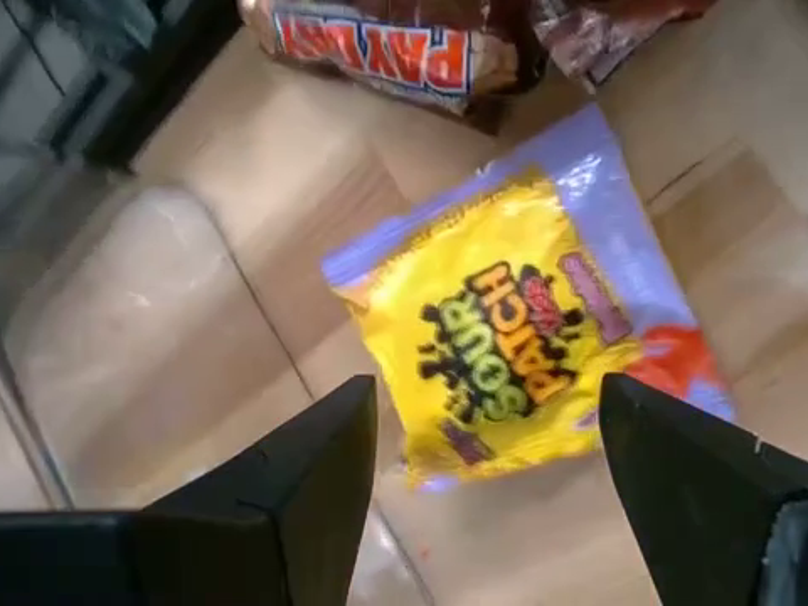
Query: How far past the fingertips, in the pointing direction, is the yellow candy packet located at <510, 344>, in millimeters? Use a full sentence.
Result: Looking down the gripper's axis, the fingertips are behind the yellow candy packet located at <510, 344> by 33 millimeters.
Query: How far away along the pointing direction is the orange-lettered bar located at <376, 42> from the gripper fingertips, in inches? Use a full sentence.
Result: Depth-wise, along the approach, the orange-lettered bar located at <376, 42> lies in front of the fingers by 1.9 inches.
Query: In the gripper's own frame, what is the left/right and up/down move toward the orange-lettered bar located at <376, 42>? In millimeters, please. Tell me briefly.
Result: Shift 27 millimeters left and 68 millimeters up.
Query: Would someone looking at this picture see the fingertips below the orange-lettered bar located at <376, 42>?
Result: Yes.
